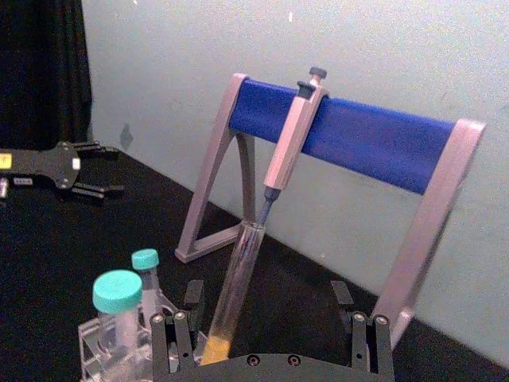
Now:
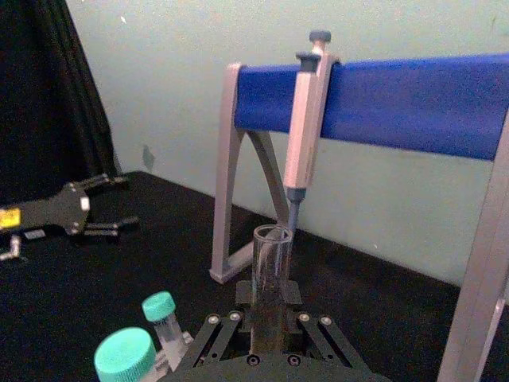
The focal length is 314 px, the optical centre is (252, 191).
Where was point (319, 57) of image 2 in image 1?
[314, 88]
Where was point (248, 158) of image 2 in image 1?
[230, 158]
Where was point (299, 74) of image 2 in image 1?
[296, 97]
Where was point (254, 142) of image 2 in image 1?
[239, 145]
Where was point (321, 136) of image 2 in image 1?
[302, 151]
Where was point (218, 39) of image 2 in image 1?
[224, 47]
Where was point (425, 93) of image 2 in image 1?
[387, 136]
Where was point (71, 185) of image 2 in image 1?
[64, 143]
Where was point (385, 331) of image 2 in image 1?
[319, 322]
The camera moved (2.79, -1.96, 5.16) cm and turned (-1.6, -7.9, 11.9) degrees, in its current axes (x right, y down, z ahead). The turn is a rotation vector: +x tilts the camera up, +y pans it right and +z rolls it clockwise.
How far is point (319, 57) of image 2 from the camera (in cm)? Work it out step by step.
Match in image 1: (314, 88)
Lens distortion: small
With the camera's turn undone = (314, 88) rotated by (1.6, 7.9, -11.9) degrees = (336, 59)
Disparity in x = 336 - 319 = 17 px
Pixels from centre = 336 - 252 = 84 px
Depth = (focal length × move right - pixels from centre × move ahead) / disparity = (314 × 2.79 - 84 × 5.16) / 17 = (876.06 - 433.44) / 17 = 442.62 / 17 = 26.0 cm
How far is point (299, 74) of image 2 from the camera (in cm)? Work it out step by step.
Match in image 1: (296, 97)
Lens distortion: small
With the camera's turn undone = (296, 97) rotated by (1.6, 7.9, -11.9) degrees = (319, 73)
Disparity in x = 319 - 299 = 20 px
Pixels from centre = 319 - 252 = 67 px
Depth = (focal length × move right - pixels from centre × move ahead) / disparity = (314 × 2.79 - 67 × 5.16) / 20 = (876.06 - 345.72) / 20 = 530.34 / 20 = 26.5 cm
